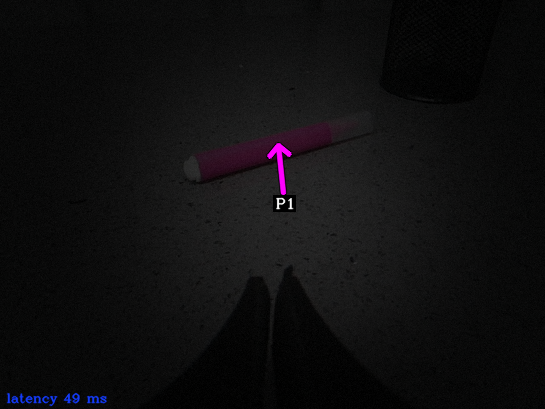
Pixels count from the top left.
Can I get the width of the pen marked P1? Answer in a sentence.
A gripper closing on the pen marked P1 needs an opening of about 1.6 centimetres.
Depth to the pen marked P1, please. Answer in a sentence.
Along the camera's viewing axis, the pen marked P1 is 25.5 centimetres out.
